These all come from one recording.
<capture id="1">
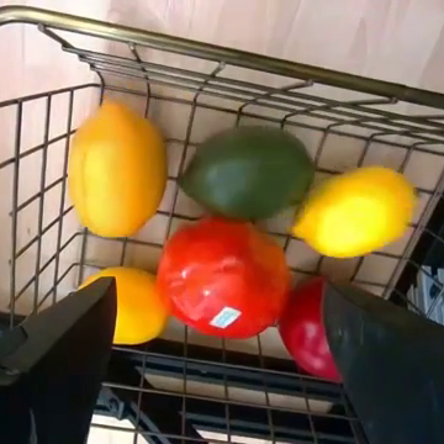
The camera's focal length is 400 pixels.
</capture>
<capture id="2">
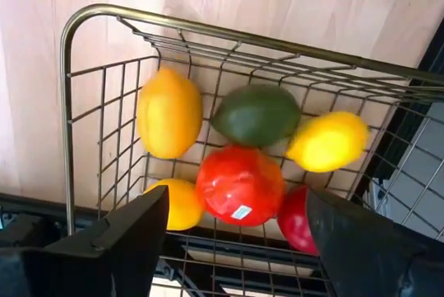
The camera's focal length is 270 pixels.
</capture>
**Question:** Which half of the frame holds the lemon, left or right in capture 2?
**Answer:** Right.

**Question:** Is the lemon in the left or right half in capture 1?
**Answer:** Right.

